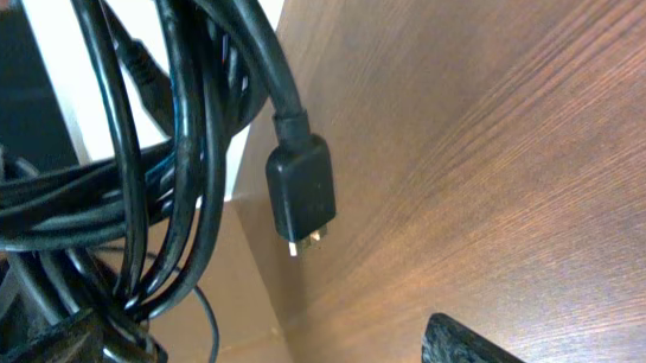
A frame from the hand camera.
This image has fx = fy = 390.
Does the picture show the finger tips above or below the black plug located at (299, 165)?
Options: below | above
below
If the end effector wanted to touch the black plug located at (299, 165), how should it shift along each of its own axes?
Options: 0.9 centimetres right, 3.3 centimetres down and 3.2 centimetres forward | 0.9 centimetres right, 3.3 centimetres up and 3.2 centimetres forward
0.9 centimetres right, 3.3 centimetres up and 3.2 centimetres forward
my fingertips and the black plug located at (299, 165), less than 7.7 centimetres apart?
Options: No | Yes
Yes
